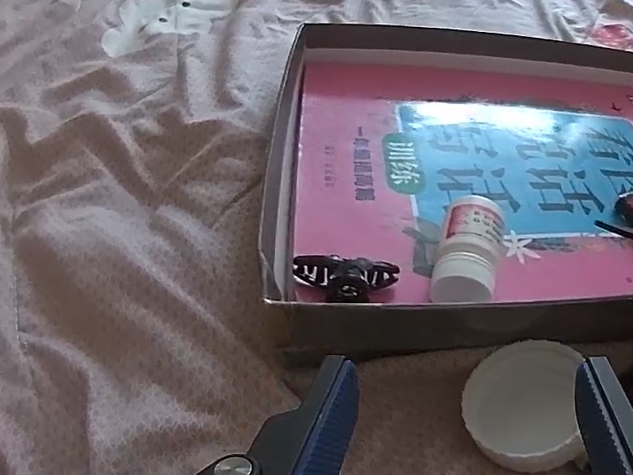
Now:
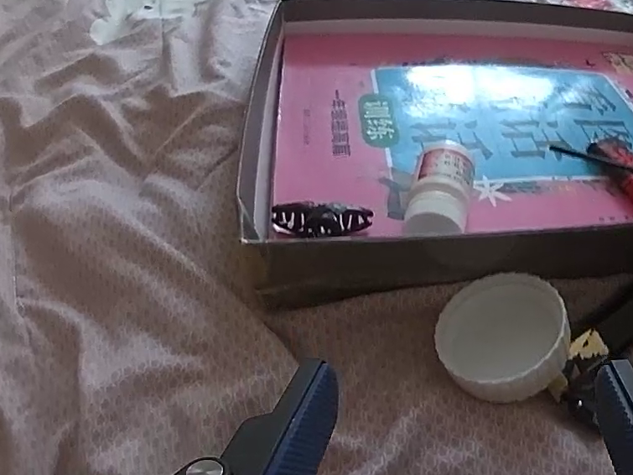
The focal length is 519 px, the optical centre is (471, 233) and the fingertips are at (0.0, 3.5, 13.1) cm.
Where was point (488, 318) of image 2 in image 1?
[515, 386]
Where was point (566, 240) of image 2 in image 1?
[596, 308]
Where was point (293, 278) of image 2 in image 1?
[317, 338]
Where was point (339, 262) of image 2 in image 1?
[365, 326]
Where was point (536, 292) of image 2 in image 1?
[563, 360]
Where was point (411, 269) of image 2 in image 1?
[438, 335]
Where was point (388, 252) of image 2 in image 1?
[416, 318]
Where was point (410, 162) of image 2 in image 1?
[437, 212]
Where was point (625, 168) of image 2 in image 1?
out of view
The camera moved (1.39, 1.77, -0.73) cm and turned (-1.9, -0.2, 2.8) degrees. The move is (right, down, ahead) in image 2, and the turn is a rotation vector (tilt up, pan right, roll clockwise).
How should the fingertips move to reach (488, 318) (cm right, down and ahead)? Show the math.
Same point in image 1: (515, 386)
Lens distortion: too large to triangulate
Depth by eye ~ 19.5 cm
Right of the camera = (x - centre x) * depth / focal length = (488 - 471) * 19.5 / 519 = 0.6 cm
Down from the camera = (y - centre y) * depth / focal length = (318 - 233) * 19.5 / 519 = 3.2 cm
Offset = (right, down, depth) - fingertips = (0.6, 3.2, 19.5) - (0.0, 3.5, 13.1) = (0.6, -0.3, 6.4) cm
Would closing now pinch that exact spot? no
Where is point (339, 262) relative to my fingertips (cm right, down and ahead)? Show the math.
Same point in image 1: (365, 326)
Lens distortion: small
With the camera's turn undone = (365, 326) rotated by (1.9, 0.2, -2.8) degrees = (372, 313)
Parallax in y = 313 - 262 = 51 px
Pixels from centre = 313 - 233 = 80 px
Depth = (focal length * move down - pixels from centre * move ahead) / parallax = (519 * 1.77 - 80 * (-0.73)) / 51 = (918.63 - (-58.4)) / 51 = 977.03 / 51 = 19.2 cm
Right of the camera = (x - centre x) * depth / focal length = (339 - 471) * 19.2 / 519 = -4.9 cm
Down from the camera = (y - centre y) * depth / focal length = (262 - 233) * 19.2 / 519 = 1.1 cm
Offset = (right, down, depth) - fingertips = (-4.9, 1.1, 19.2) - (0.0, 3.5, 13.1) = (-4.9, -2.4, 6.1) cm
Would closing now pinch that exact spot? no
